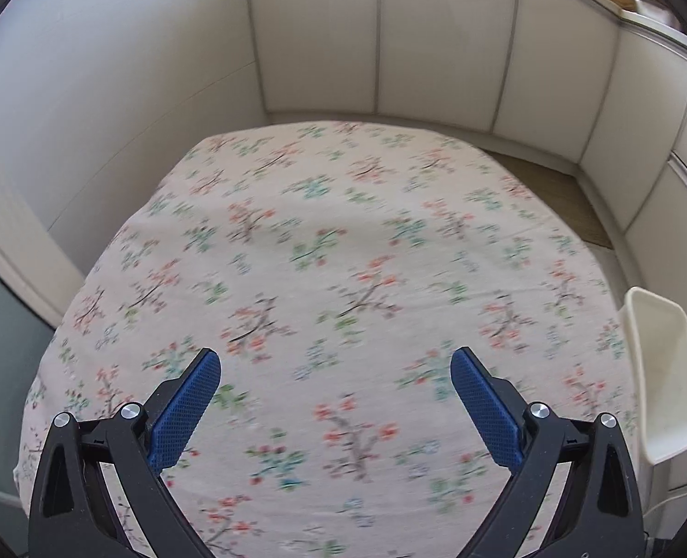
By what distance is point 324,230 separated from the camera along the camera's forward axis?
0.26 m

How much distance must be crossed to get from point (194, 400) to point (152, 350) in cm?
15.4

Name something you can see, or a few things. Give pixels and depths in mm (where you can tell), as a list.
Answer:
- floral cloth (337, 248): 249 mm
- wall (83, 109)

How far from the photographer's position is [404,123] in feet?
2.81

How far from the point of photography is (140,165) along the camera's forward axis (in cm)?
42.2

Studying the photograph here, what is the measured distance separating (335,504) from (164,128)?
0.67 m

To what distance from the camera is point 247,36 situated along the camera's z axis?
23.89 inches

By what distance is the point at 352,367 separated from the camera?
0.628 feet

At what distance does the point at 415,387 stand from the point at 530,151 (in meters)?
1.04

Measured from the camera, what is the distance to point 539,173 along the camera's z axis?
0.80 metres

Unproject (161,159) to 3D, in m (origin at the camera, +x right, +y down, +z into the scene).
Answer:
(-0.386, -0.254, 0.475)

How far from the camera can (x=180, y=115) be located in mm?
488

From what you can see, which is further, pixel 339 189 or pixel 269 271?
pixel 339 189

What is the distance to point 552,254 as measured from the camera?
24.8 centimetres

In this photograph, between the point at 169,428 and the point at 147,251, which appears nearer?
the point at 169,428

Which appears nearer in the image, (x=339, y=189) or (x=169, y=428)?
(x=169, y=428)

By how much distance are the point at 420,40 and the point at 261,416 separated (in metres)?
0.93

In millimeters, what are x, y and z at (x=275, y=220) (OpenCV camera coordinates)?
(-65, -56, 264)
